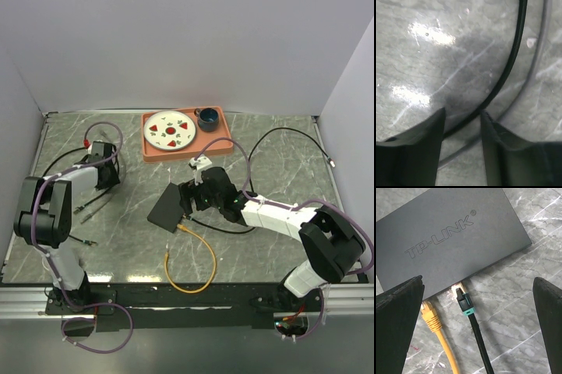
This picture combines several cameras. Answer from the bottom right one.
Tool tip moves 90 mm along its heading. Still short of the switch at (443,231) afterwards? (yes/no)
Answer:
No.
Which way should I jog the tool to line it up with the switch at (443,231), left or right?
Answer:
left
